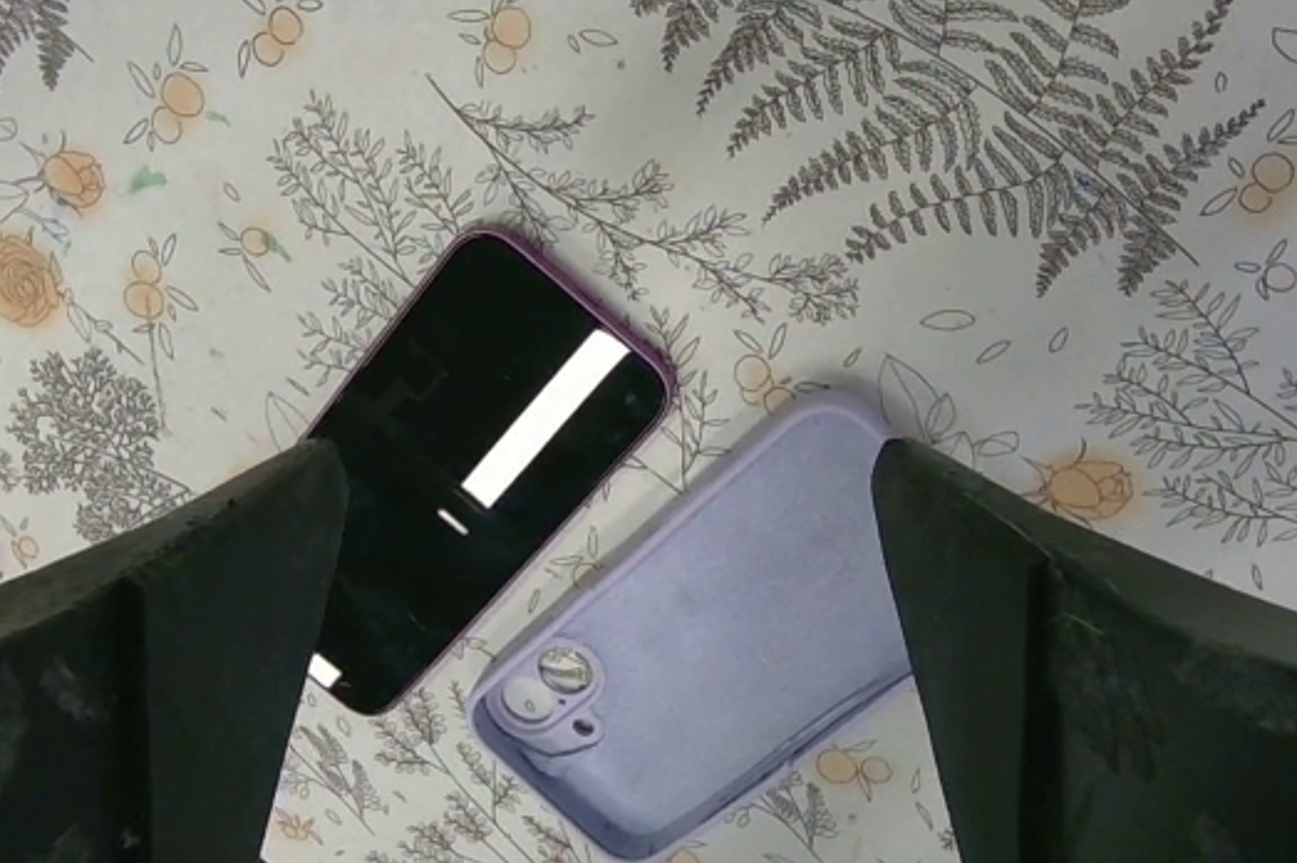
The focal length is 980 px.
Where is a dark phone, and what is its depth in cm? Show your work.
Position in the image: (499, 395)
Opposite edges: (343, 388), (529, 559)
Size in the image = sqrt((529 - 343)**2 + (559 - 388)**2) = 253 px
Real size ~ 6.9 cm
Depth = focal length * real size / size in the image = 980 * 6.9 / 253 = 26.7 cm
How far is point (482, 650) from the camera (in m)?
0.290
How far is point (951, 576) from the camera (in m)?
0.116
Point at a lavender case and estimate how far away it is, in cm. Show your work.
Position in the image: (742, 628)
Opposite edges: (643, 537), (820, 737)
Size in the image = sqrt((820 - 643)**2 + (737 - 537)**2) = 267 px
Real size ~ 7.7 cm
Depth = focal length * real size / size in the image = 980 * 7.7 / 267 = 28.3 cm
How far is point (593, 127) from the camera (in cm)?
24.1
